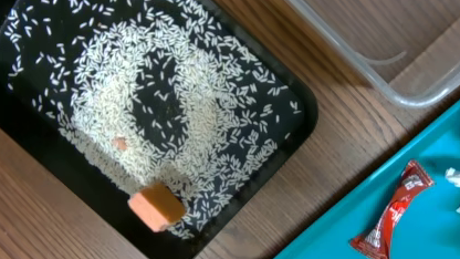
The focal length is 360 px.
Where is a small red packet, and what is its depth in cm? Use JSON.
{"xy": [372, 245], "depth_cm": 29.1}
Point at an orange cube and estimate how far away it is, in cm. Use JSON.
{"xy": [155, 204], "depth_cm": 29.0}
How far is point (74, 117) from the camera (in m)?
0.318
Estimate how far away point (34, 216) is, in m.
0.348
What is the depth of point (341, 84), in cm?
28.7
